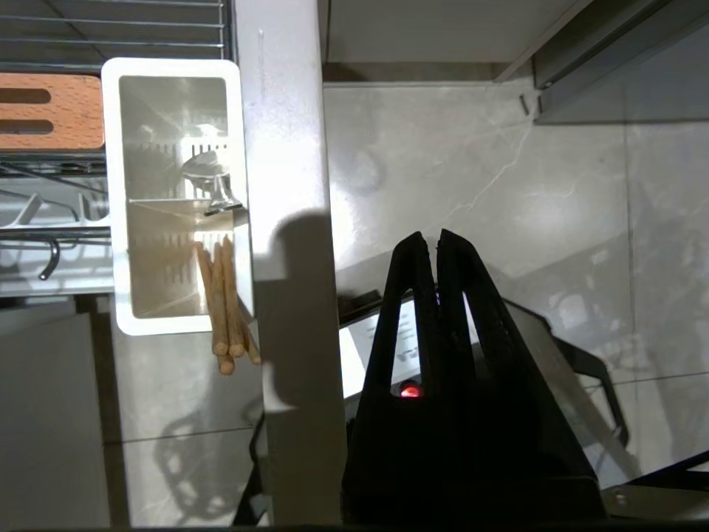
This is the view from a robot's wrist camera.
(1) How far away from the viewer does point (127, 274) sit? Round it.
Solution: 0.32 meters
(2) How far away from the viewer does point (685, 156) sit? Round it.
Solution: 0.94 meters
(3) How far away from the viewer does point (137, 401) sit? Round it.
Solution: 0.94 meters
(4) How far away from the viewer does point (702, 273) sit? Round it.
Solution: 0.95 meters
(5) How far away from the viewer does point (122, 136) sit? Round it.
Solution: 0.32 meters
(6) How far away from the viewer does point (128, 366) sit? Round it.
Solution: 0.93 meters
